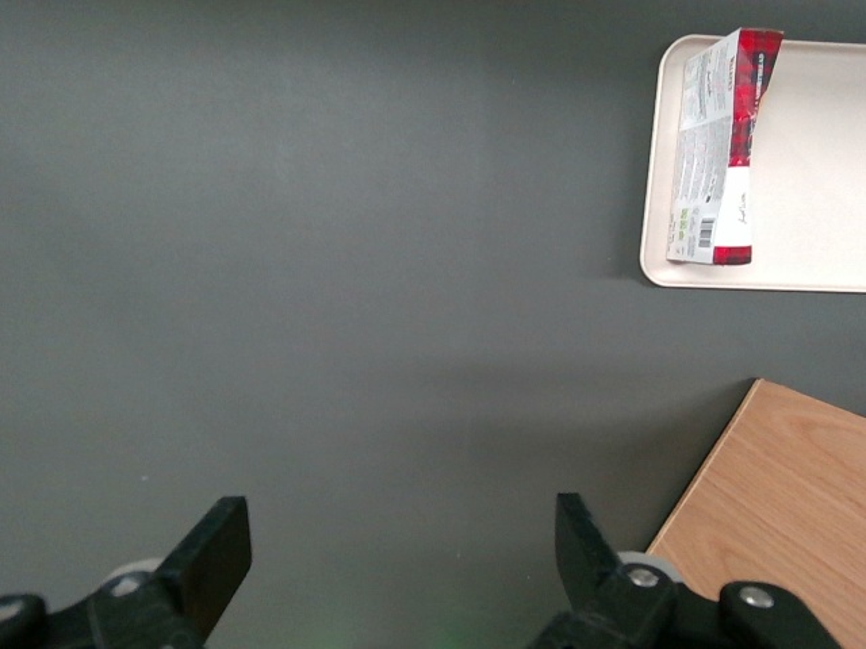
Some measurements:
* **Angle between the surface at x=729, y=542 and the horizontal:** 90 degrees
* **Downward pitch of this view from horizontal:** 79 degrees
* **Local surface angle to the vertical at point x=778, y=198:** 89 degrees
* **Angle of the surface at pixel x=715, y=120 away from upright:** 2 degrees
